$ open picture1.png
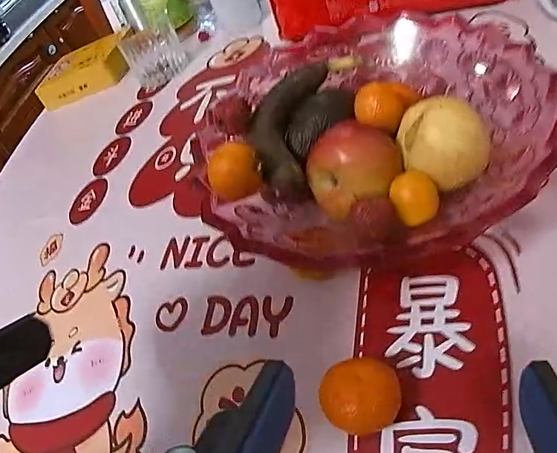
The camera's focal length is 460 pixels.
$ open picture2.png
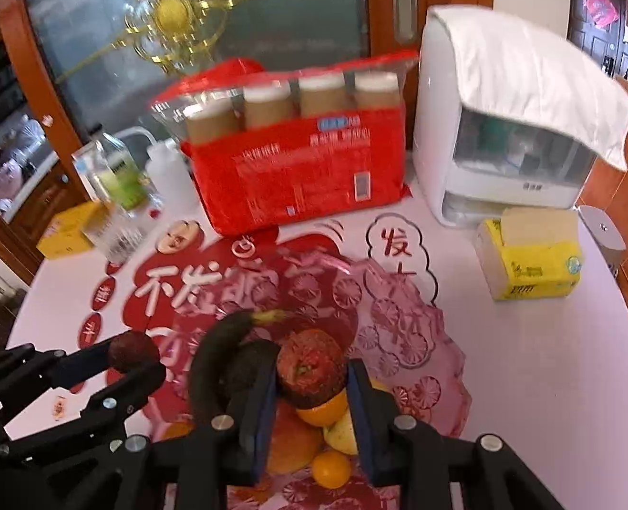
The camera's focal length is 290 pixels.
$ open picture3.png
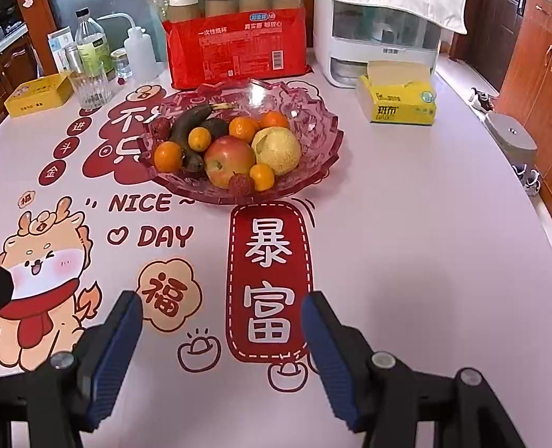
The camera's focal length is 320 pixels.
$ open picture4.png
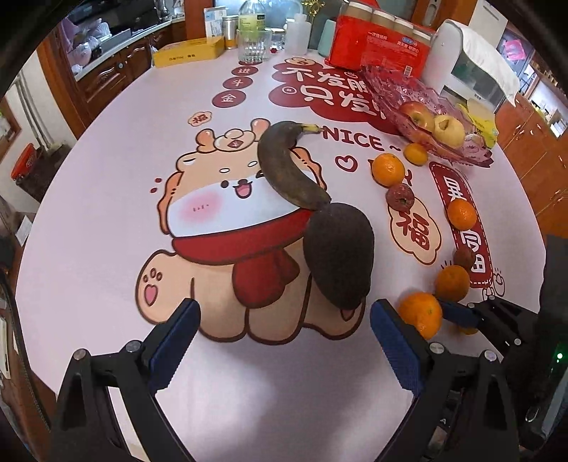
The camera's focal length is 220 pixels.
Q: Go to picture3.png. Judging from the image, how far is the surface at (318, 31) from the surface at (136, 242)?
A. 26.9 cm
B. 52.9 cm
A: B.
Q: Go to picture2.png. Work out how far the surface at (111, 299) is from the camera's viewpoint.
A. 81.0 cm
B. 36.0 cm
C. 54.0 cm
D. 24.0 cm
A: B.
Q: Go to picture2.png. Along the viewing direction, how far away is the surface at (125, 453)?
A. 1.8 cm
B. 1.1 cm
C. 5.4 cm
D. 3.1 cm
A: C.
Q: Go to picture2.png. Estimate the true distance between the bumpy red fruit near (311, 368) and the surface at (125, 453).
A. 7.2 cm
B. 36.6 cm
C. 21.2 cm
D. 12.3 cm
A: A.
